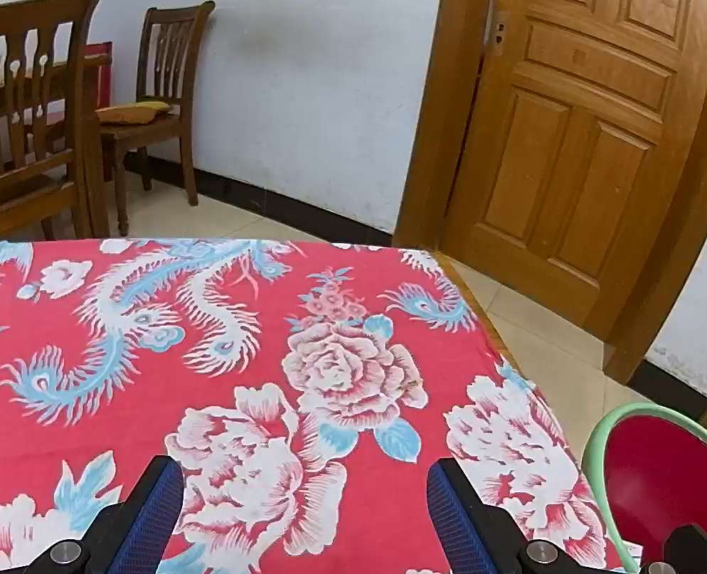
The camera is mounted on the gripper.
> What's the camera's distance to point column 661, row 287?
Point column 661, row 287 sits about 1.131m away.
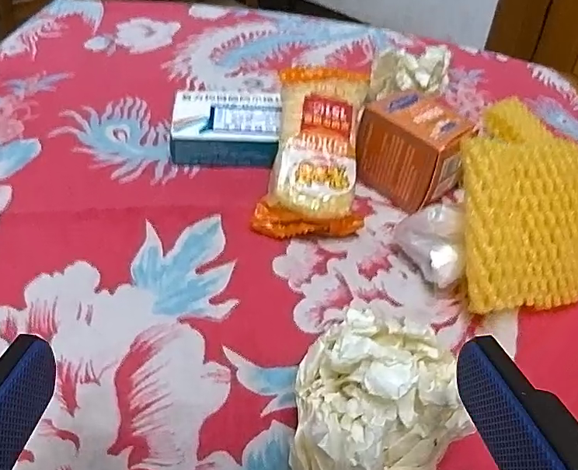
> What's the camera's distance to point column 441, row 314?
Point column 441, row 314 sits about 0.204m away.
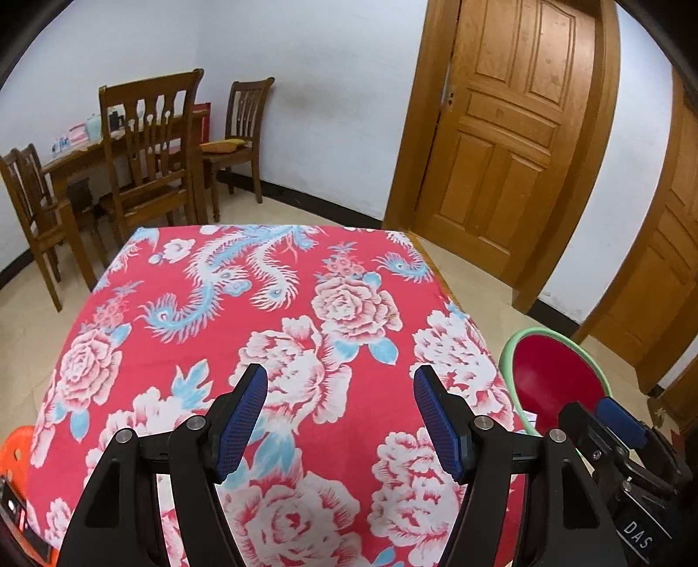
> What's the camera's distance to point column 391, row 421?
Point column 391, row 421 sits about 0.233m away.
